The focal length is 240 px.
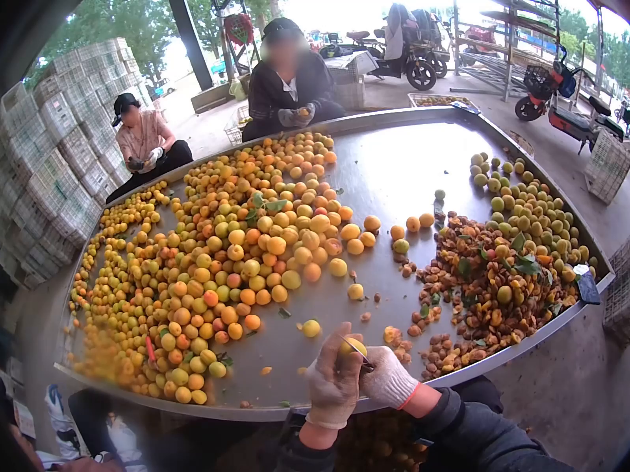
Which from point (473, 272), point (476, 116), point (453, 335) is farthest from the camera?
point (476, 116)

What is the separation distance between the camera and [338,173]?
33.06 inches

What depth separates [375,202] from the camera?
0.719m

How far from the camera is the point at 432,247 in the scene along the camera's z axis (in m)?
0.574

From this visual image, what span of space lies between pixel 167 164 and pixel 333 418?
170.7 cm

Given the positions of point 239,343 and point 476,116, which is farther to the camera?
point 476,116

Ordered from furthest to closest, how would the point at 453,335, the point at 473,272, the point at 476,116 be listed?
the point at 476,116
the point at 473,272
the point at 453,335

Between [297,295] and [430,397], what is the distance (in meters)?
0.386

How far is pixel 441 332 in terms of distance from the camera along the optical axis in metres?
0.437

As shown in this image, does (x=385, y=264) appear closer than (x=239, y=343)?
No

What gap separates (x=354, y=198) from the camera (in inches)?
29.27

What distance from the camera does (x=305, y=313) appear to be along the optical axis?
53.9 cm

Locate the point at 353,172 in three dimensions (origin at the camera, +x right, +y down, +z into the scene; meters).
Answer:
(0.136, -0.226, 0.828)

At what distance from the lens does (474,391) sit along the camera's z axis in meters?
0.311

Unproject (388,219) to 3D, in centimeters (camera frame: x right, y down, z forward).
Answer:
(20.4, -4.6, 65.5)

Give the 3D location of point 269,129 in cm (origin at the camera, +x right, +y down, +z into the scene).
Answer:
(-21.5, -49.5, 104.3)

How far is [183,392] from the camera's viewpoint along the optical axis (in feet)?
1.313

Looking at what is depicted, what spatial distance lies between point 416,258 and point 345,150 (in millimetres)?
553

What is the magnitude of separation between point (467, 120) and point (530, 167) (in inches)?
17.16

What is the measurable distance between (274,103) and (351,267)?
0.914 meters

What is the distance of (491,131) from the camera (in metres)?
0.851

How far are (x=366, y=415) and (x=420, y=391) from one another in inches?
14.42
